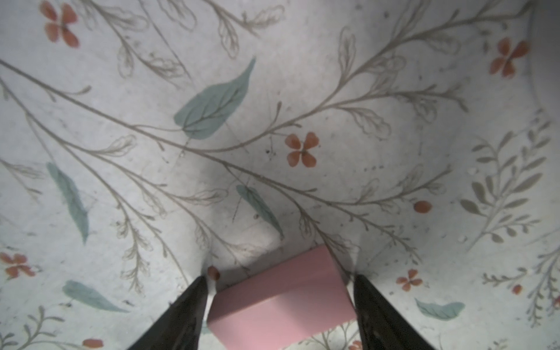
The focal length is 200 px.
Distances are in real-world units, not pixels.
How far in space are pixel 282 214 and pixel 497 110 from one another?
0.293 ft

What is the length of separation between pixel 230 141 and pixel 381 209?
0.07 m

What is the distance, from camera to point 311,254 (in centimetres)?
9.0

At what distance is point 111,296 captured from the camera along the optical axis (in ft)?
0.32

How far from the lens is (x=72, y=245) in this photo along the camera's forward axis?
0.09 meters

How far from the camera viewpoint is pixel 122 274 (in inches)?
3.71

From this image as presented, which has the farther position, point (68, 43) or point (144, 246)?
point (144, 246)

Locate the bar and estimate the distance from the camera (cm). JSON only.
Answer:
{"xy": [281, 302], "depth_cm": 8.2}

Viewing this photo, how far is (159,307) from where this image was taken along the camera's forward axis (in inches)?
3.99

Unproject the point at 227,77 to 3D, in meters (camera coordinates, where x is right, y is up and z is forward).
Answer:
(-0.018, 0.032, 0.068)

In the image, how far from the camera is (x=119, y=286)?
0.10m

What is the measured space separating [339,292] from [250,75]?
8.5 cm

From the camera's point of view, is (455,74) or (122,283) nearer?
(455,74)

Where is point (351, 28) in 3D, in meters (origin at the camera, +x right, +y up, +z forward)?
(0.023, 0.045, 0.064)

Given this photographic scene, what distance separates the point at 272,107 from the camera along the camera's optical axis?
7.2 cm

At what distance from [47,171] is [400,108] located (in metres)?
0.14

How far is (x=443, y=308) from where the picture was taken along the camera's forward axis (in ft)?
0.34

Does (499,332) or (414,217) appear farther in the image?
(499,332)
